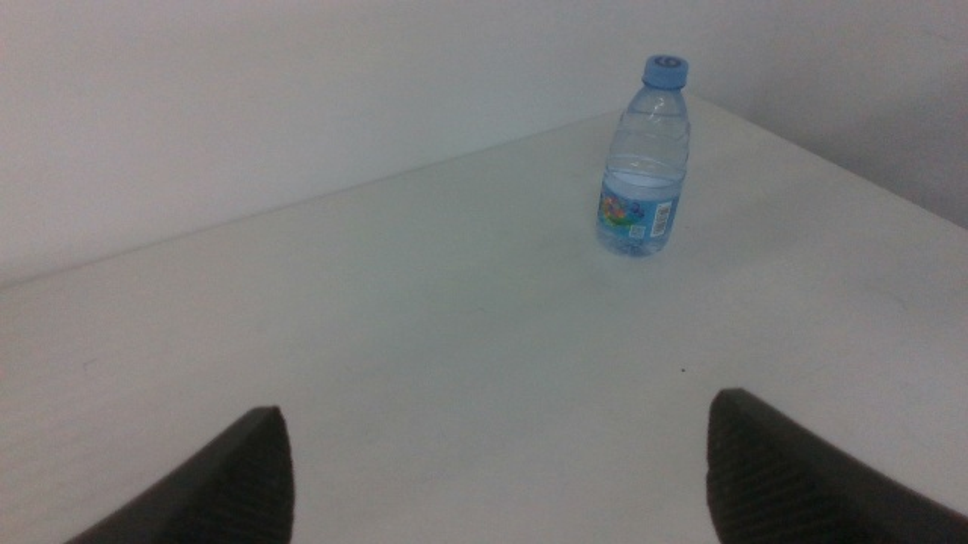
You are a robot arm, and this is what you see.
In this image, how far are the gripper's fingertips from the bottle near (648, 159) (meters)? Roughly is fine.

About 0.45 metres.

